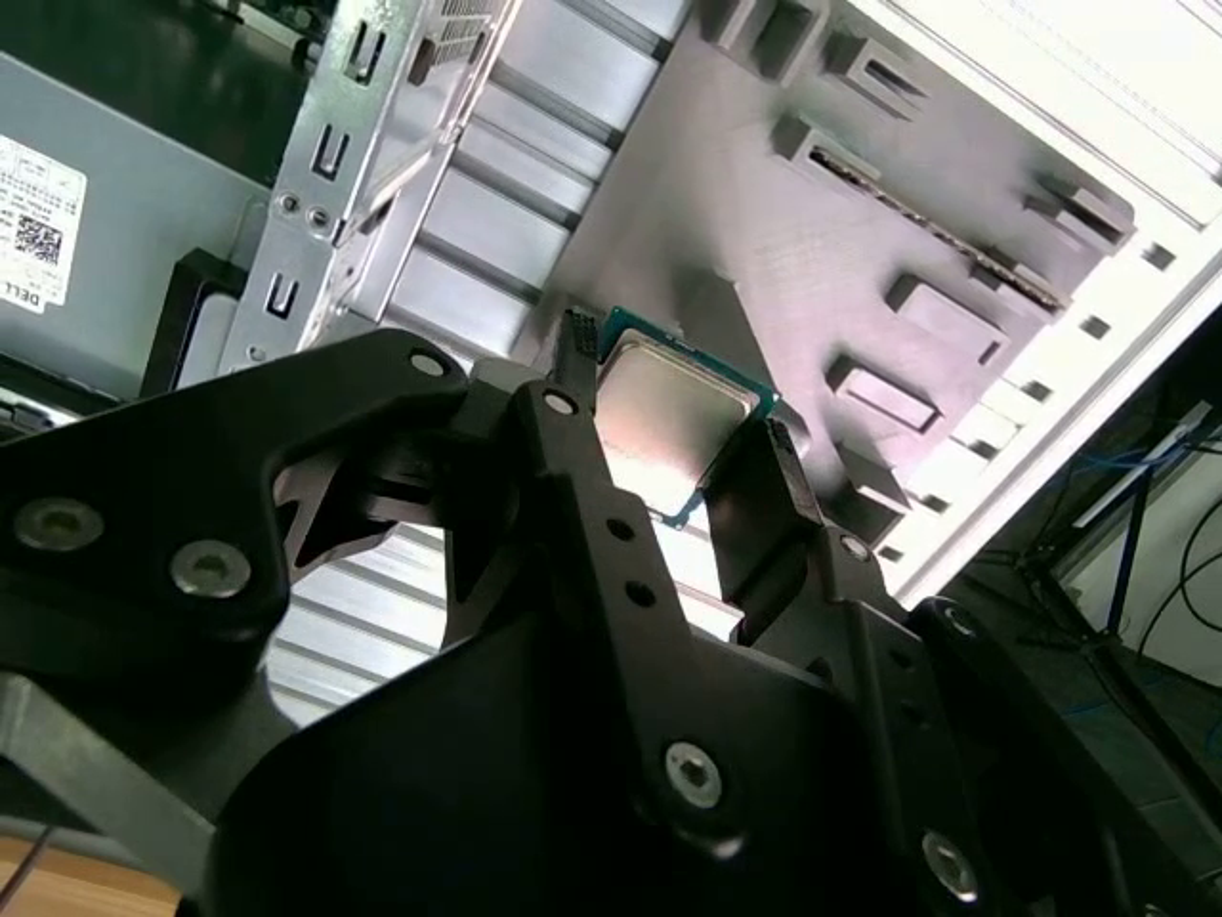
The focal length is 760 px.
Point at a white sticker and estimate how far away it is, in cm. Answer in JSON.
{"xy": [41, 190], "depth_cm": 18.2}
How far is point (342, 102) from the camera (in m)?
0.16
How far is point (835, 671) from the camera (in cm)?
9.3
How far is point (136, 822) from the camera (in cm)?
6.1
